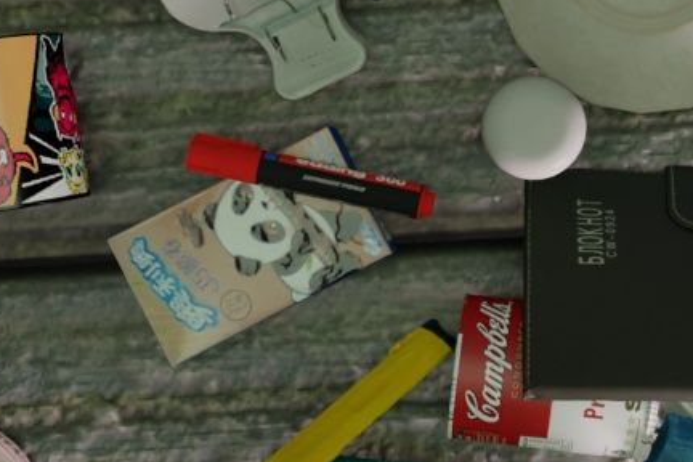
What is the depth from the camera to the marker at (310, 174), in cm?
86.3
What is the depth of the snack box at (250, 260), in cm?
89.1
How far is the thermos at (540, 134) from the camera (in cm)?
79.6
